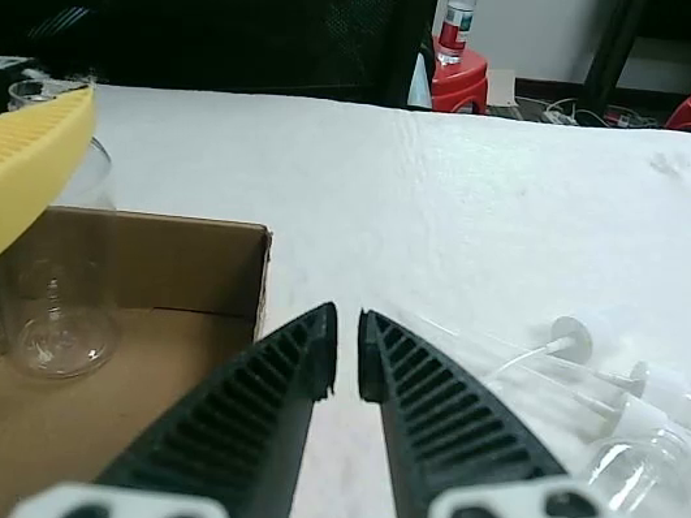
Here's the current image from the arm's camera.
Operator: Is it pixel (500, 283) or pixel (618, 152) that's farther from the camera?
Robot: Pixel (618, 152).
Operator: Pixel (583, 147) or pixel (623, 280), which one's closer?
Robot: Pixel (623, 280).
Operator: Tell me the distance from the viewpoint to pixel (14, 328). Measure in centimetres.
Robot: 25.2 cm.
